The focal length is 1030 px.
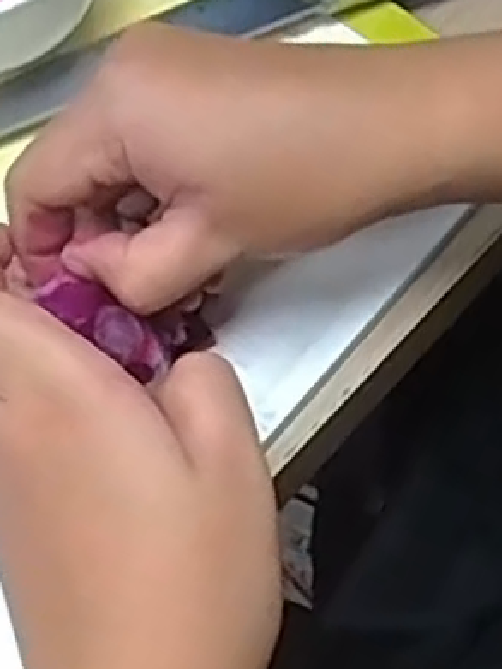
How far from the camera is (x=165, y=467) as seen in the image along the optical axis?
10.02 inches

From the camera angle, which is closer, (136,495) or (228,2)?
(136,495)

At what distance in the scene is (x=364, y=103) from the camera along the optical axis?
0.274 metres

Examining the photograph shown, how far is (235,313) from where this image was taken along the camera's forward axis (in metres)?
0.342

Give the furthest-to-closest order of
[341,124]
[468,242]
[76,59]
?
1. [76,59]
2. [468,242]
3. [341,124]

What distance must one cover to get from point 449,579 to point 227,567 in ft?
0.977

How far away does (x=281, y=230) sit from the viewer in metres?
0.281

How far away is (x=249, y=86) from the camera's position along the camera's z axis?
27.4cm

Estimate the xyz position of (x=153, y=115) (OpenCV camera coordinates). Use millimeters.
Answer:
(-25, -57, 269)

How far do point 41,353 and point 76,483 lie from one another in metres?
0.036

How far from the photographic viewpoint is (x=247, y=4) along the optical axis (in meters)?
0.418

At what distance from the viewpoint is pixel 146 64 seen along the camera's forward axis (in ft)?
0.899

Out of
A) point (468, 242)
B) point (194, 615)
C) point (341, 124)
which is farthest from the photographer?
point (468, 242)

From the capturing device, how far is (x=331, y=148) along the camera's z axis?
0.892ft

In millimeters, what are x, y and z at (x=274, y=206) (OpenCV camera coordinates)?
(7, -35, 278)

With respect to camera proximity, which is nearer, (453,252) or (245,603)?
(245,603)

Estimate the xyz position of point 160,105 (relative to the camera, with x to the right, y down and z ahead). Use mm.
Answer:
(-24, -60, 269)

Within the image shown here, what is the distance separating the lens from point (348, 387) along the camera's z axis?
1.110 feet

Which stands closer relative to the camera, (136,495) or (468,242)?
(136,495)

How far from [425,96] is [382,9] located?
0.494 ft

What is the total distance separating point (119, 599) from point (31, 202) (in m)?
0.116

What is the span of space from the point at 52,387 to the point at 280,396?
3.55 inches
